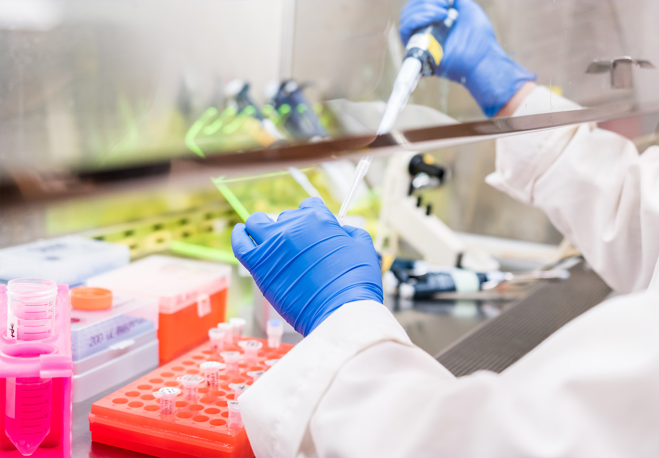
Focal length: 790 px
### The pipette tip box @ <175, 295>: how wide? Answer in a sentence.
The pipette tip box @ <175, 295> has a width of 8.7 centimeters.

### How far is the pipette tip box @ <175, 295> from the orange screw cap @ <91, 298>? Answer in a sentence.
The real-world distance between the pipette tip box @ <175, 295> and the orange screw cap @ <91, 298> is approximately 7.1 centimeters.

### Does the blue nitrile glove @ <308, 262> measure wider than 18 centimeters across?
no

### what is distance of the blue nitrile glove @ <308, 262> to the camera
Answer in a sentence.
From where the picture was taken, the blue nitrile glove @ <308, 262> is about 50.1 centimeters away.

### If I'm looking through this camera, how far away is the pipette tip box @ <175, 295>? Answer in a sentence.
In camera coordinates, the pipette tip box @ <175, 295> has a depth of 62.2 centimeters.

